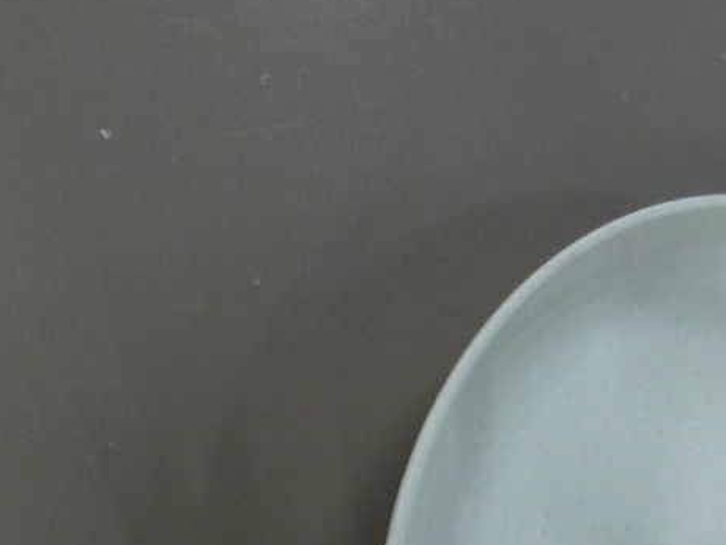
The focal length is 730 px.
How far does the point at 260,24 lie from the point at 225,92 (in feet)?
0.064

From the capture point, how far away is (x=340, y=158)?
0.178 metres

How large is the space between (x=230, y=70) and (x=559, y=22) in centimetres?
9.4

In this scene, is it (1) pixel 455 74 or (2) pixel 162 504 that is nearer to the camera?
(2) pixel 162 504

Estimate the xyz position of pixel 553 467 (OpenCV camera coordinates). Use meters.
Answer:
(0.047, 0.048, 0.178)

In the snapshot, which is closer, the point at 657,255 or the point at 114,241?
the point at 114,241

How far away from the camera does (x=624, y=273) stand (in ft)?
0.598

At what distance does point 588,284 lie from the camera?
7.03 inches

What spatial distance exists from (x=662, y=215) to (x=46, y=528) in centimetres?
15.3

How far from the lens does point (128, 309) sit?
0.512ft

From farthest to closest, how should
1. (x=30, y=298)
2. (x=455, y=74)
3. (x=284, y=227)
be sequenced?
(x=455, y=74)
(x=284, y=227)
(x=30, y=298)

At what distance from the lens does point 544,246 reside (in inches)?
7.62

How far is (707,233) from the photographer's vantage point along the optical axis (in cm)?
18.4

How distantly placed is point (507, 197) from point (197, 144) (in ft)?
0.261

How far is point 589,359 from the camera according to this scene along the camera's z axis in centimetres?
18.5

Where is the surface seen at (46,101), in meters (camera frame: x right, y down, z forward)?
(-0.068, -0.036, 0.157)

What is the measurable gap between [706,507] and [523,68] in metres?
0.125

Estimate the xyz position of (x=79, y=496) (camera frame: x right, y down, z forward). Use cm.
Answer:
(-5.8, 4.6, 14.7)

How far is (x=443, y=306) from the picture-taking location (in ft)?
0.594

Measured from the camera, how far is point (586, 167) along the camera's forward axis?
7.94 inches

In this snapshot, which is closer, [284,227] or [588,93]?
[284,227]

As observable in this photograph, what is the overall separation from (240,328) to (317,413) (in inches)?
1.03

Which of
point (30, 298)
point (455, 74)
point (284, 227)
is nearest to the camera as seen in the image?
point (30, 298)
